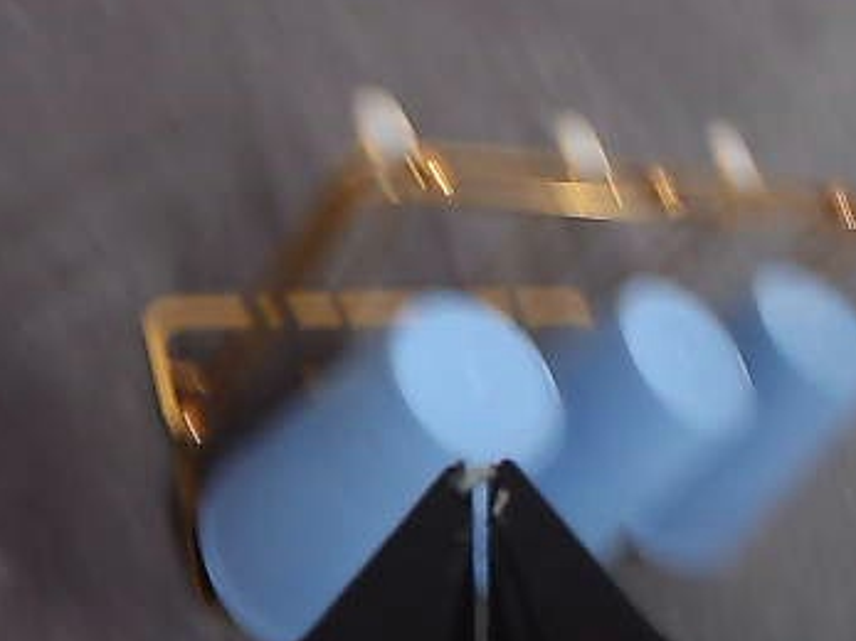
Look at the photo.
Operator: Still short of the cup at pixel (447,390) after the jaws advance 2.7 inches straight ahead?
Robot: yes
Operator: Need the left-right offset of the cup at pixel (447,390) wrt the fingertips.
Robot: left 0.4 inches
